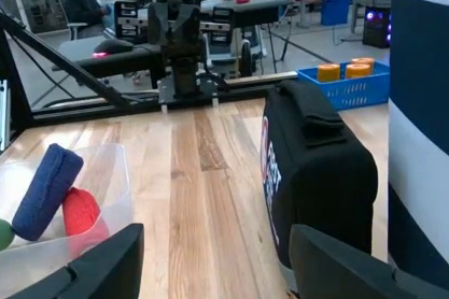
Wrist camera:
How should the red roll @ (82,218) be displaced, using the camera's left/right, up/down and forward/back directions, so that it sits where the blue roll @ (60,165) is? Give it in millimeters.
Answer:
29 millimetres left, 55 millimetres up and 22 millimetres forward.
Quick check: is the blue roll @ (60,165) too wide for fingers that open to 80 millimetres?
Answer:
No.
